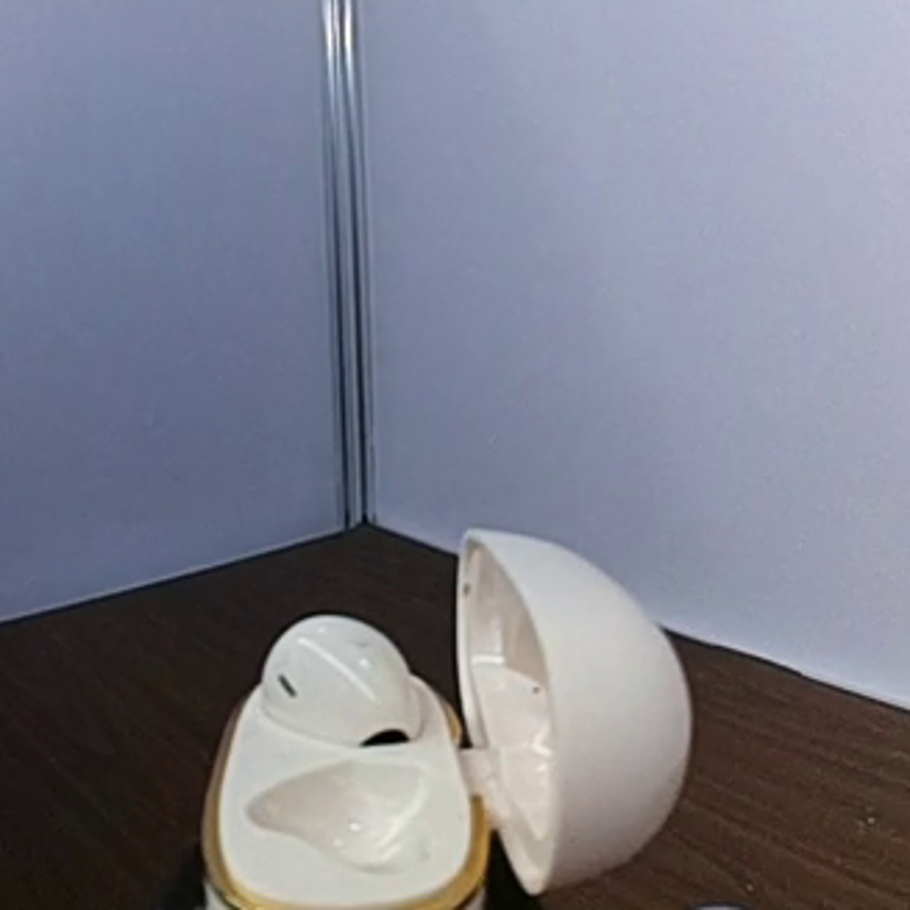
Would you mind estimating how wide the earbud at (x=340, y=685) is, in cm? 1.5 cm
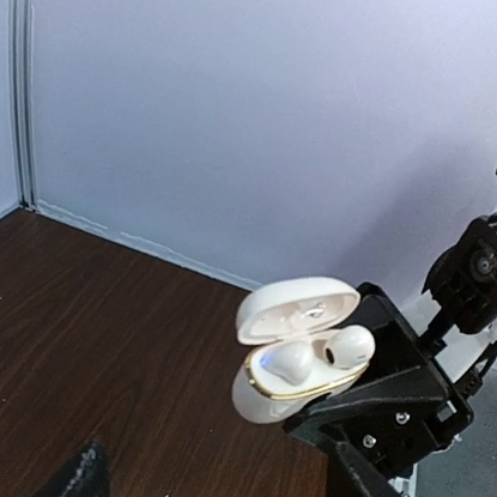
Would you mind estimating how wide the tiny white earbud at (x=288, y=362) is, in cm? 1.5 cm
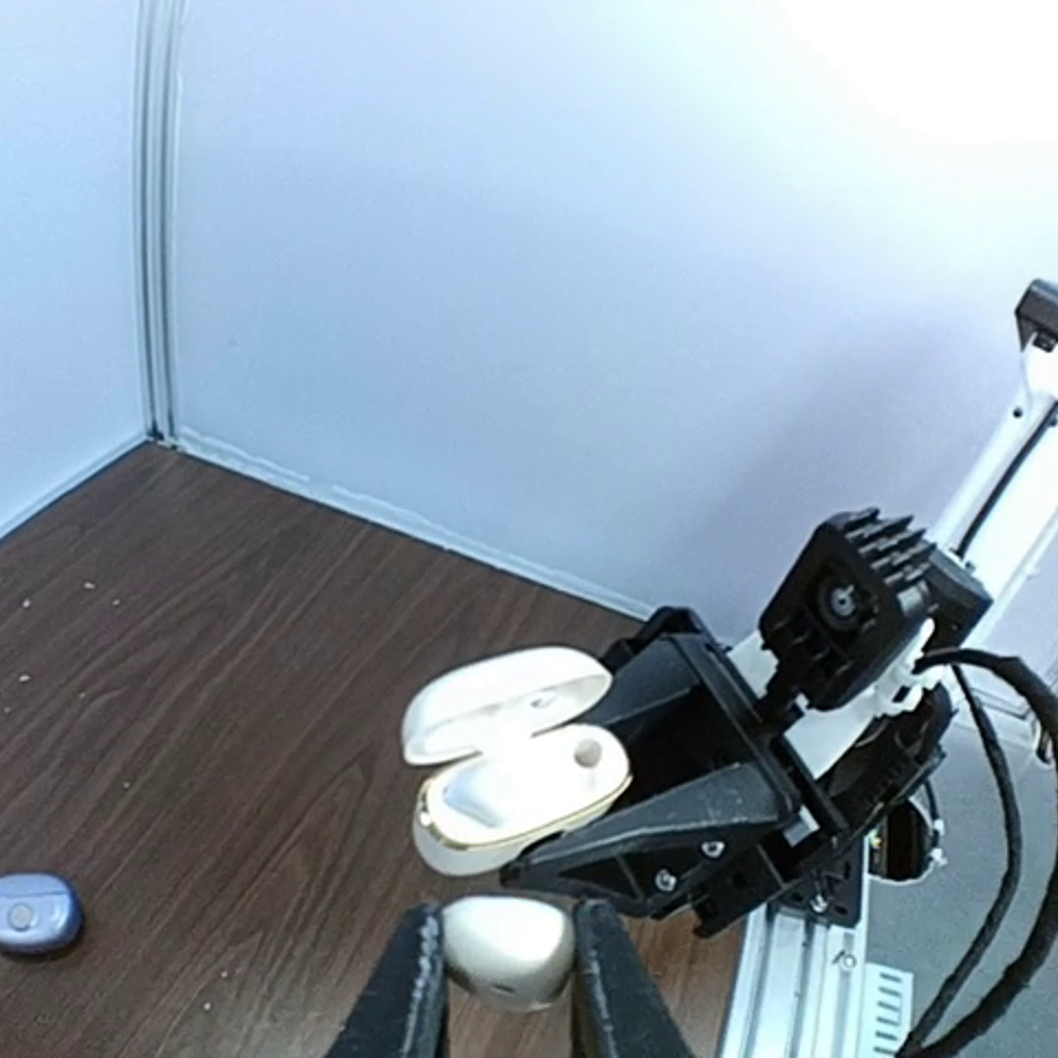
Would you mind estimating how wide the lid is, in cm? 1.9 cm
